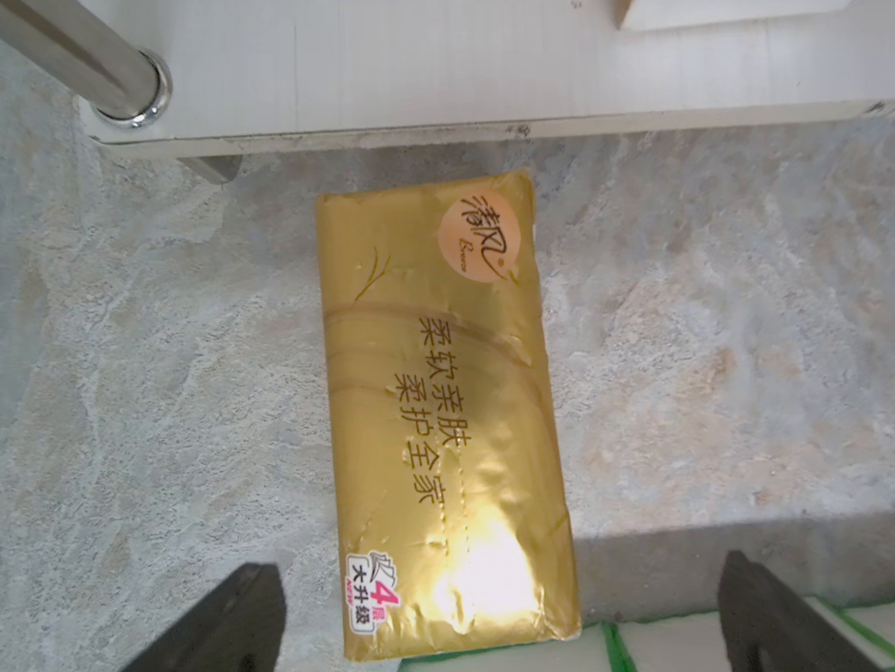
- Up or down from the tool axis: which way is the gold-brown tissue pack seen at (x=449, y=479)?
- down
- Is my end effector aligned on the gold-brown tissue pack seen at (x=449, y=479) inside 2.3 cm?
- nope
